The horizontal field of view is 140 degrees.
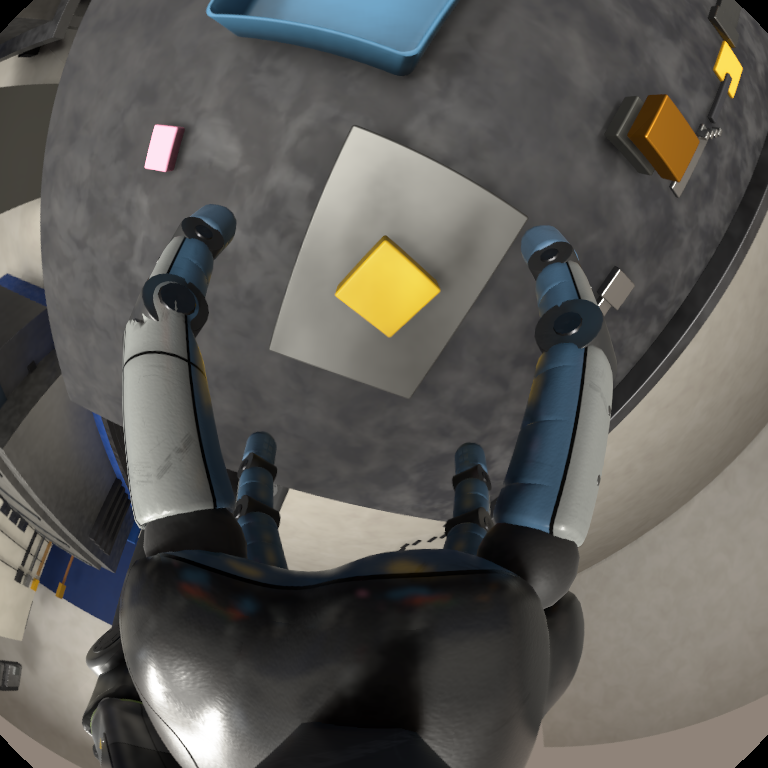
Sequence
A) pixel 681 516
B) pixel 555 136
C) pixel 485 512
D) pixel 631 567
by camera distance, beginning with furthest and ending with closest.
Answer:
pixel 631 567
pixel 681 516
pixel 555 136
pixel 485 512

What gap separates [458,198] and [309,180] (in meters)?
0.108

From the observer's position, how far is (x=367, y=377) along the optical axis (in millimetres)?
261

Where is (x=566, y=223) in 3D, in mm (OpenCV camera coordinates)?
(152, -134, 206)

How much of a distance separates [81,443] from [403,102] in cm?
218.0

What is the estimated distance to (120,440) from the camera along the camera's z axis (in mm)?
1522

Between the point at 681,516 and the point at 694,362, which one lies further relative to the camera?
the point at 681,516

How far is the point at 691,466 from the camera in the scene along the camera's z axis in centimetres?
242.2

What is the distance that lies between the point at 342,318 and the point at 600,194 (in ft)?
0.800

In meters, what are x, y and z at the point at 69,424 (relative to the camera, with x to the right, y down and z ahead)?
(-1.714, 0.221, 1.082)

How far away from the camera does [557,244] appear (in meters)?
0.082

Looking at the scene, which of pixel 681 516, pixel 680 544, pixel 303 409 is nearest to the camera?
pixel 303 409

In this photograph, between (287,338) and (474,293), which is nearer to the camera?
(474,293)

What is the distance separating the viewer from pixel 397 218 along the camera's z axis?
0.180 metres

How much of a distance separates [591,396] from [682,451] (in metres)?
3.800

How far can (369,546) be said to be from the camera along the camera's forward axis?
2854 millimetres

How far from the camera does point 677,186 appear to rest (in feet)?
0.519

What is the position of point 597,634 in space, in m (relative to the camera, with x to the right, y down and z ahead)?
(4.065, 4.770, 3.597)

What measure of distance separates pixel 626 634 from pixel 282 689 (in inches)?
272.44

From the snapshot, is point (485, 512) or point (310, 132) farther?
point (310, 132)

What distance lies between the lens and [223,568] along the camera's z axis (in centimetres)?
3.4

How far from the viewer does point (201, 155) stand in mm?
167

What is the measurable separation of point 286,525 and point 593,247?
2.944 metres
